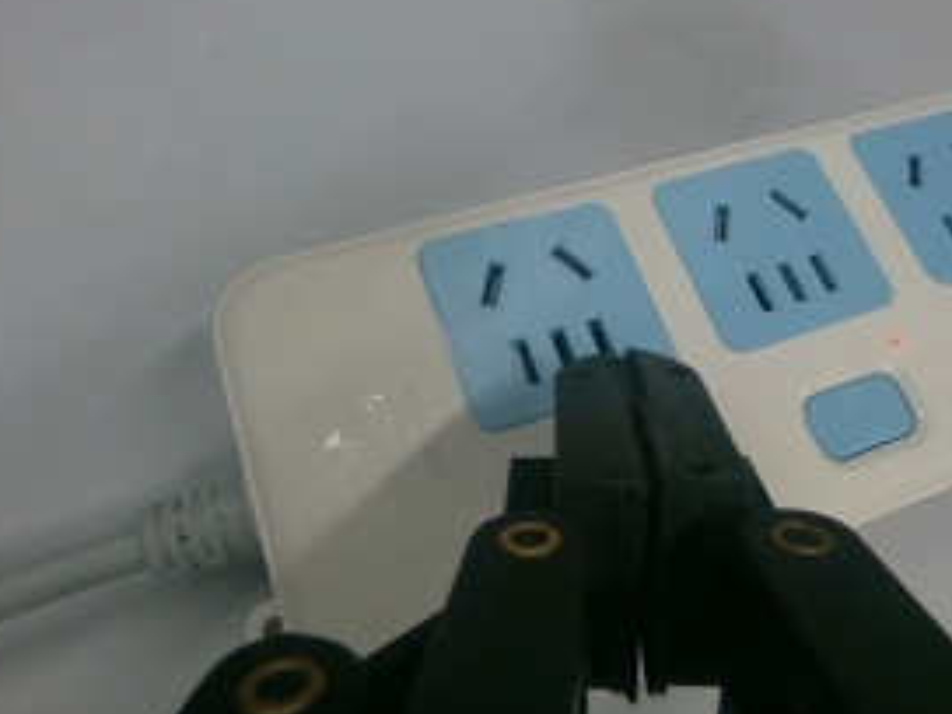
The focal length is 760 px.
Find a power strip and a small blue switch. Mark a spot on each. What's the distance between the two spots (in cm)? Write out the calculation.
Power strip: pixel (887, 264), depth ≈ 13.4 cm
Small blue switch: pixel (862, 418), depth ≈ 12.2 cm
Difference across the image ≈ 2.8 cm
Depth difference = 13.4 − 12.2 = 1.2 cm
Straight-line distance = √(difference across the image² + depth difference²) = √(2.8² + 1.2²) = 3.0 cm
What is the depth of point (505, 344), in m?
0.12
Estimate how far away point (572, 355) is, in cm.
11.9
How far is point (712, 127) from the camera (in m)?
0.18
